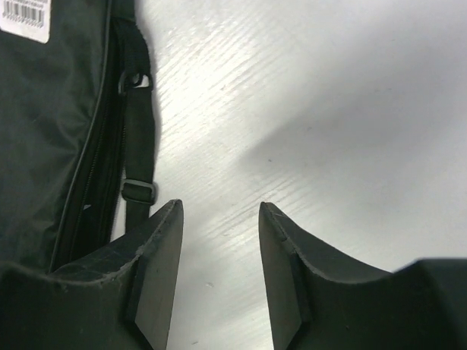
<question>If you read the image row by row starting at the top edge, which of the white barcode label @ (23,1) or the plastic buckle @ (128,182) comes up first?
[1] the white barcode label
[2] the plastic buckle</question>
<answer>[1] the white barcode label</answer>
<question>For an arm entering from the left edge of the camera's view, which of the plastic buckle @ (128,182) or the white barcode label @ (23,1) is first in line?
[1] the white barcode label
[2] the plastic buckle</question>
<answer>[1] the white barcode label</answer>
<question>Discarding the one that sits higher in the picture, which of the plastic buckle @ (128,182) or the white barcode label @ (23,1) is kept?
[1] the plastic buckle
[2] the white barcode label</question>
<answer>[1] the plastic buckle</answer>
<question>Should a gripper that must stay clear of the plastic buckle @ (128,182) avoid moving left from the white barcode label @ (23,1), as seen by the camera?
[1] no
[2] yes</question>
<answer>[1] no</answer>
